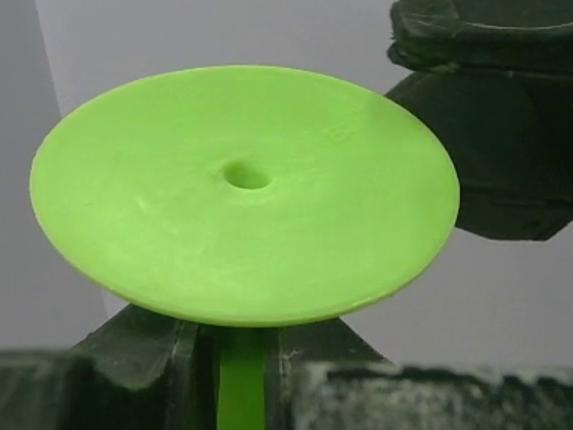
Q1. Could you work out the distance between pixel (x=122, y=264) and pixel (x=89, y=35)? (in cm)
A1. 73.1cm

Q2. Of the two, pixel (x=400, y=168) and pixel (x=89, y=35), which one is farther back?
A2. Pixel (x=89, y=35)

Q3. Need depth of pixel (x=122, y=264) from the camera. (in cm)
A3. 8.7cm

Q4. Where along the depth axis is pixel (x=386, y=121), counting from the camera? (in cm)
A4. 11.7cm

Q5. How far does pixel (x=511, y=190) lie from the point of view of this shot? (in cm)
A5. 15.8cm

